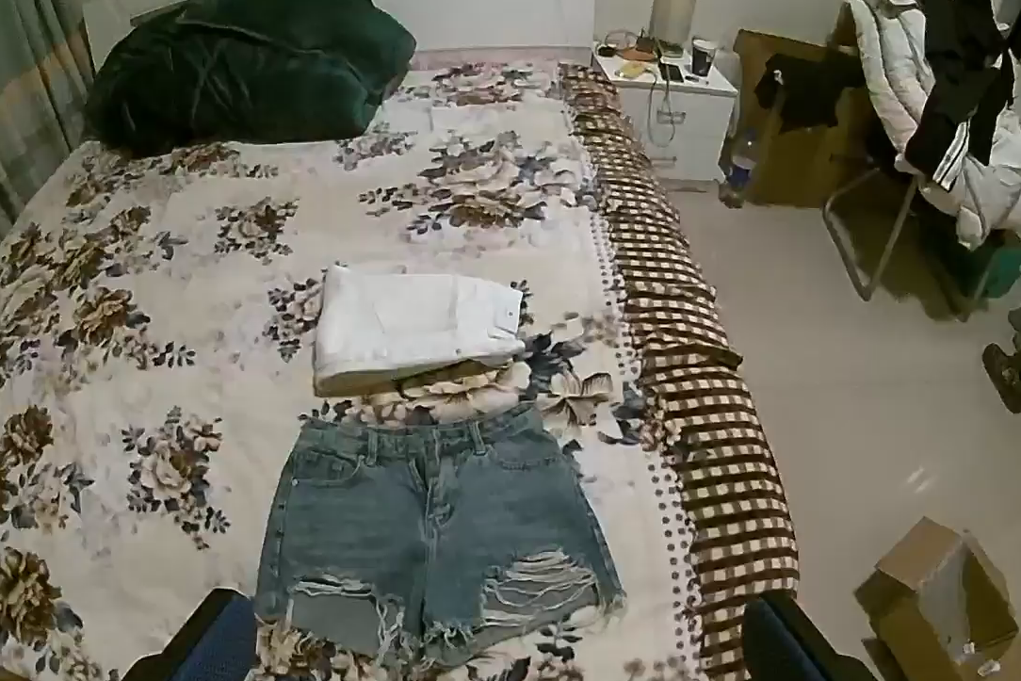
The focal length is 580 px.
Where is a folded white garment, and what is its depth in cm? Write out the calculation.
Position in the image: (414, 330)
Edge pixels: (316, 330), (518, 330)
Span in the image = 518 - 316 = 202 px
Actual span ~ 32.6 cm
Distance from the camera = focal length * actual span / span in the image = 580 * 32.6 / 202 = 93.6 cm
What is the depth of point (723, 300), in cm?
172.2
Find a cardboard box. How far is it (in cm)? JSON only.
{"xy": [942, 608], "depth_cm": 101.6}
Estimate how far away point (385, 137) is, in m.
1.335
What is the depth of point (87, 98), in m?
1.598
